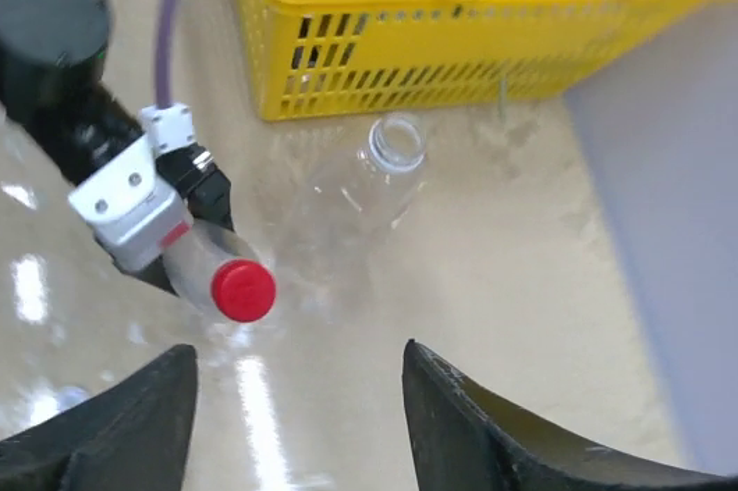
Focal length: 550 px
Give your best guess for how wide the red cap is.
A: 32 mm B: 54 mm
A: 32 mm
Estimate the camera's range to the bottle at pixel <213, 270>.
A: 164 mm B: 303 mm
B: 303 mm
